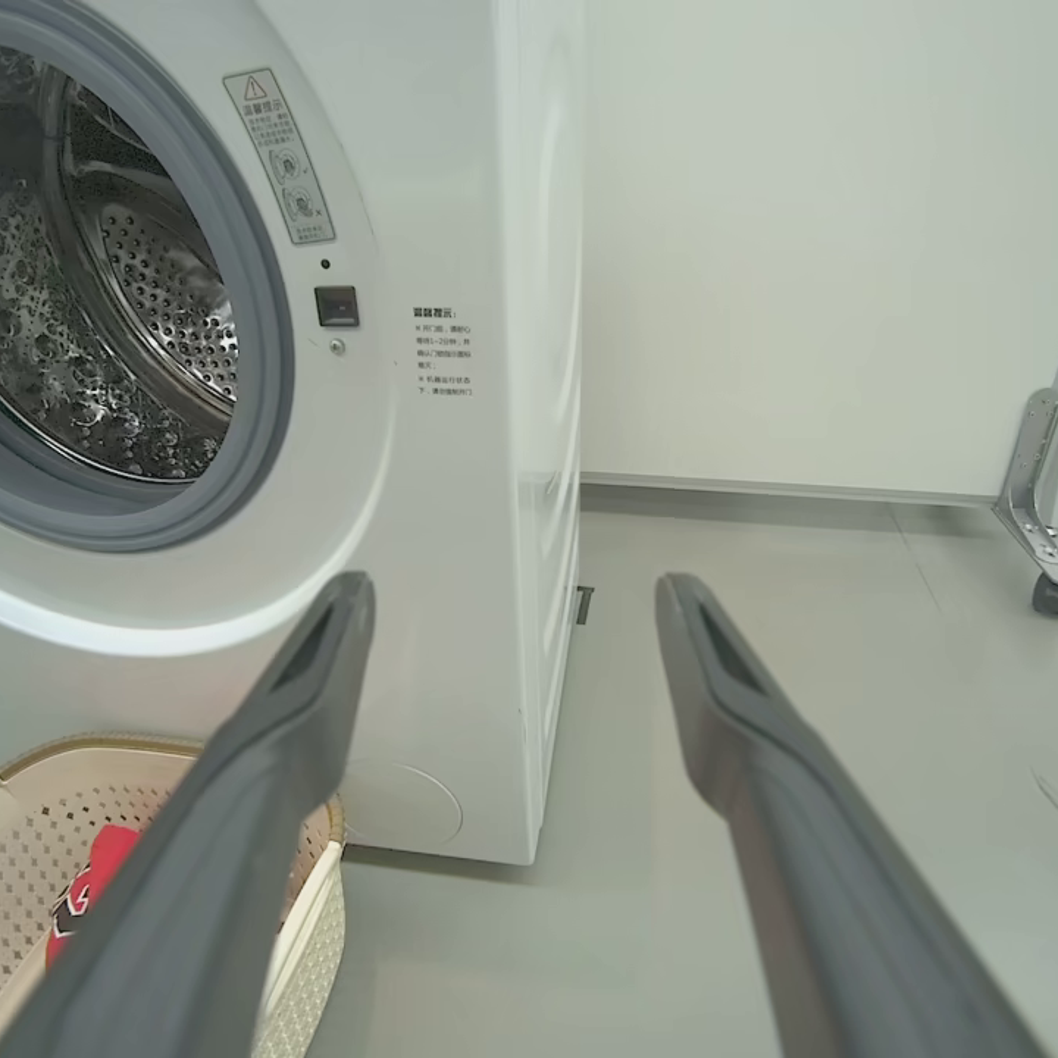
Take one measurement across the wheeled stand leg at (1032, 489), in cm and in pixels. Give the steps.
True size ≈ 24.7 cm
Edges: (1023, 419), (1050, 614)
Size in pixels = √((1050 - 1023)² + (614 - 419)²) = 197 px
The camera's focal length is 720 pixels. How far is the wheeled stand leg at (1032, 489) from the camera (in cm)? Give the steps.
Distance from the camera = focal length · true size / size in pixels = 720 · 24.7 / 197 = 90.3 cm
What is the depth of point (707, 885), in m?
0.572
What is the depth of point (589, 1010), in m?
0.496
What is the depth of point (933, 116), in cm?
74.1
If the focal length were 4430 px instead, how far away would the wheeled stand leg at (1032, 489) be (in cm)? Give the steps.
Distance from the camera = focal length · true size / size in pixels = 4430 · 24.7 / 197 = 555.4 cm
